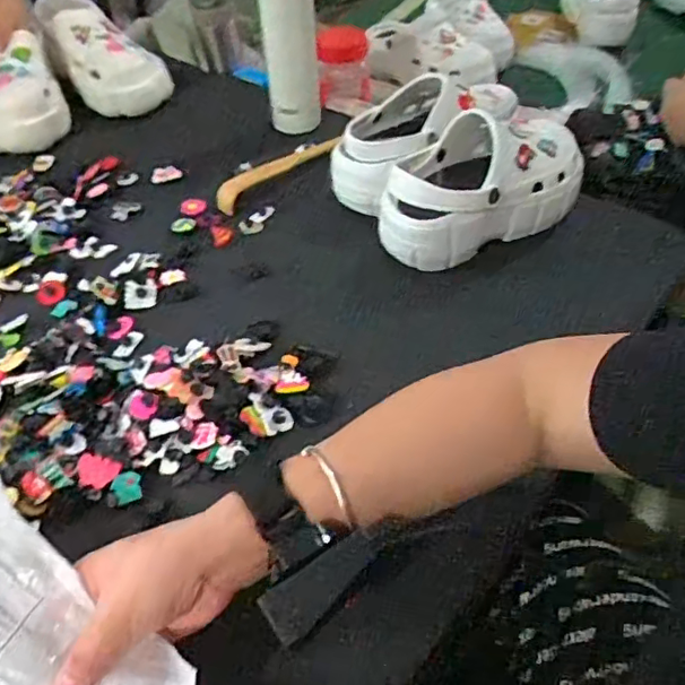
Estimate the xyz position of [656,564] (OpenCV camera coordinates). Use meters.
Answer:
(0.301, 0.213, 0.607)

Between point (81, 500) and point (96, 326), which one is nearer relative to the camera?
point (81, 500)

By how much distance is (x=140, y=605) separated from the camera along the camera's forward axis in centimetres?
34.9

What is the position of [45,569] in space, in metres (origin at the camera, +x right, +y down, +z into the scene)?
(-0.173, 0.132, 0.368)

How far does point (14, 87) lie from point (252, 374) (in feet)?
1.966

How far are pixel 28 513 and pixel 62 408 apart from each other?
0.294 ft

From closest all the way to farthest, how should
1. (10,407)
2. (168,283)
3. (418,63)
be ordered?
(10,407) → (168,283) → (418,63)

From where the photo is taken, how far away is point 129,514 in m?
0.476

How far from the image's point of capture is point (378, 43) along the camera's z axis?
1178 millimetres

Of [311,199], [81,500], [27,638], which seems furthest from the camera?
[311,199]

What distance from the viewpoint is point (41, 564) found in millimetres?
368

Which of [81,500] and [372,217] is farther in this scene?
[372,217]

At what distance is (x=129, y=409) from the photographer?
20.41 inches

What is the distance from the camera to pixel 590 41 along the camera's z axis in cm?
118.7

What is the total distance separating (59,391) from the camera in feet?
1.744

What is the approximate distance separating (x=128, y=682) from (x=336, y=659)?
28.8 centimetres

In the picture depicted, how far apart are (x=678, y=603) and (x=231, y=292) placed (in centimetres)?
51.7

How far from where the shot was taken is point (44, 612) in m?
0.371

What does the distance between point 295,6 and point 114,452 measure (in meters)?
0.574

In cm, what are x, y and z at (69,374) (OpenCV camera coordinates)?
(-23.5, 2.8, 54.5)

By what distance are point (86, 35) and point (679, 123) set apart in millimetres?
811

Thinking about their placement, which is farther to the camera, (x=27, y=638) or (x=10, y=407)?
(x=10, y=407)

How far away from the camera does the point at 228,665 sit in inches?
22.73
